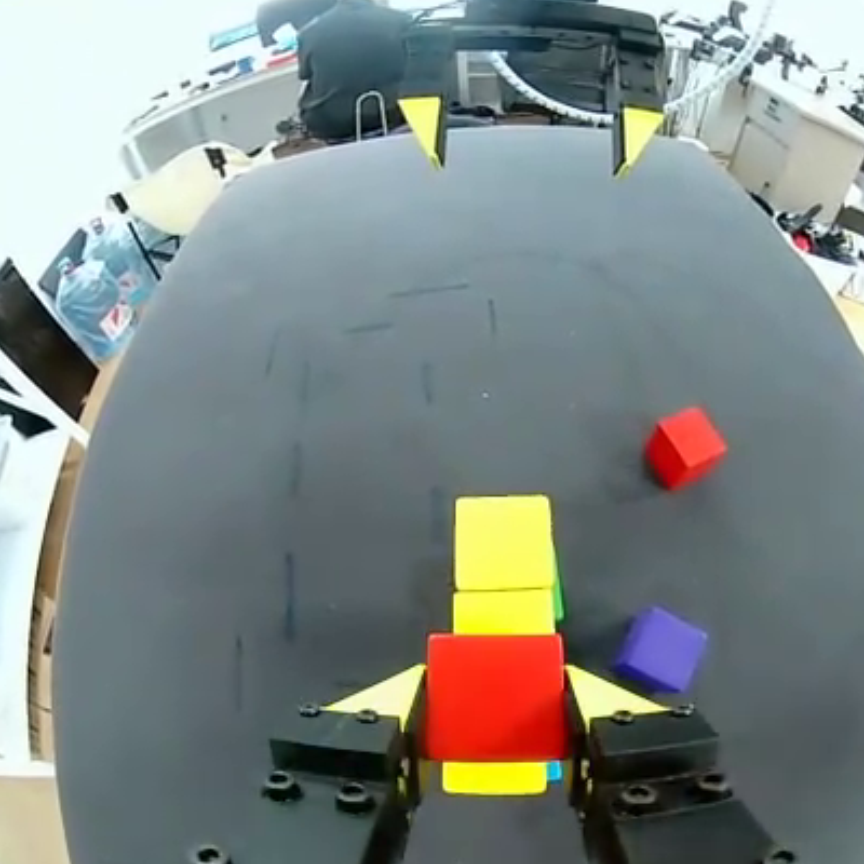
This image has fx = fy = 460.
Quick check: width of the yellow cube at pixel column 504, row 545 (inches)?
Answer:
about 1.2in
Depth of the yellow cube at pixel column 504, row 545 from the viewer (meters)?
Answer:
about 0.142m
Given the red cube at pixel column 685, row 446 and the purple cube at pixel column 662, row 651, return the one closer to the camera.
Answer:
the purple cube
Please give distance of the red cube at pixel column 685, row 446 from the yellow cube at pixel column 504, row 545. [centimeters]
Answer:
about 13.5cm
